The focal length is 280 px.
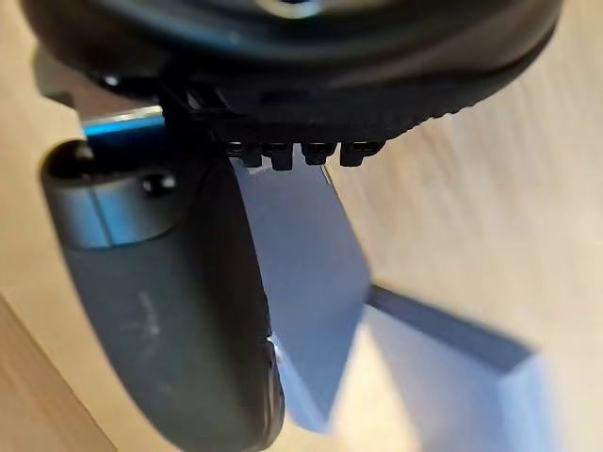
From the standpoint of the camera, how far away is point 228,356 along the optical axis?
0.207ft

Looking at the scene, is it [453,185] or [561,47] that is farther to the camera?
[453,185]

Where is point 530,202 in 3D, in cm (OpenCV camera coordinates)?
(11.5, -1.3, 14.4)

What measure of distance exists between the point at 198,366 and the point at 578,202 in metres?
0.165

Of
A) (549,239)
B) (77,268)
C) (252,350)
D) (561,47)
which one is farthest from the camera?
(549,239)

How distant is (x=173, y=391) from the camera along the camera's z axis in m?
0.062

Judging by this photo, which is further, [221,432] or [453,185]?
[453,185]

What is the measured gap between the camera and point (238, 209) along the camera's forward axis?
7.0 cm

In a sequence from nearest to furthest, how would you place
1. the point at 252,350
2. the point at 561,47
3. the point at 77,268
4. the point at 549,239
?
the point at 77,268
the point at 252,350
the point at 561,47
the point at 549,239

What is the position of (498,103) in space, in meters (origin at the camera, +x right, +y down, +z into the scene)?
(0.090, -0.058, 0.131)

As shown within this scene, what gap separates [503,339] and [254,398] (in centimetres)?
20.3

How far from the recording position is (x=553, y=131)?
0.392 ft

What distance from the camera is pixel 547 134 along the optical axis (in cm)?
12.2

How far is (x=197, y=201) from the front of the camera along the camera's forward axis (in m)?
0.051

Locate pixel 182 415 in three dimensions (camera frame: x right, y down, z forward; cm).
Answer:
(-2.9, 4.4, 6.6)

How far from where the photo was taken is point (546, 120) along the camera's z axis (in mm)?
119

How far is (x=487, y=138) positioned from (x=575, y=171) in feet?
0.130

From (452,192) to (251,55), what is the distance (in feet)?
0.533

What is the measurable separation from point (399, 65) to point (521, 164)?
0.426ft

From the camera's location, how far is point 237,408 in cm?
7.0

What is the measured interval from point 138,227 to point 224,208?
0.061 ft

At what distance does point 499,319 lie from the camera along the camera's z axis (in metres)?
0.196

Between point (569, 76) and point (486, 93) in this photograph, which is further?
point (569, 76)
